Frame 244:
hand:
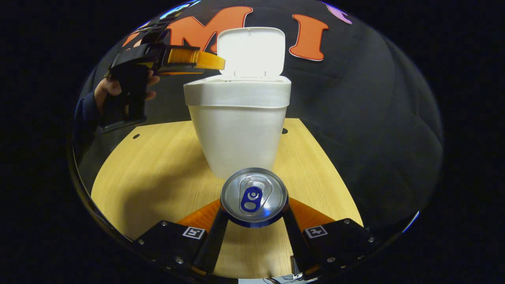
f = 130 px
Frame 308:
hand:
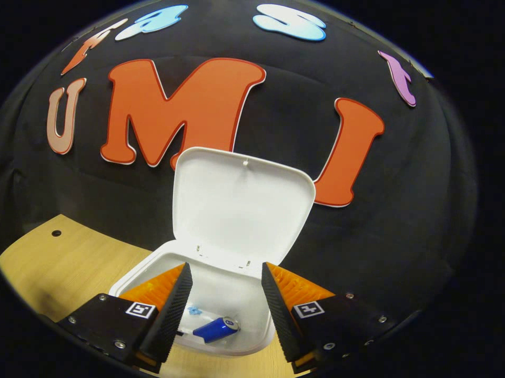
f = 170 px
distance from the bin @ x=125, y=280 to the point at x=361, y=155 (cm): 50.2
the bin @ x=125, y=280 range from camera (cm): 13.0
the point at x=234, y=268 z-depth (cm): 23.2
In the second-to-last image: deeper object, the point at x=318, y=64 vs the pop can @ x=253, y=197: point at x=318, y=64
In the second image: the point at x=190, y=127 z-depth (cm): 28.3
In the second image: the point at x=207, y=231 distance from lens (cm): 23.6
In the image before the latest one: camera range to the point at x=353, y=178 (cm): 57.4
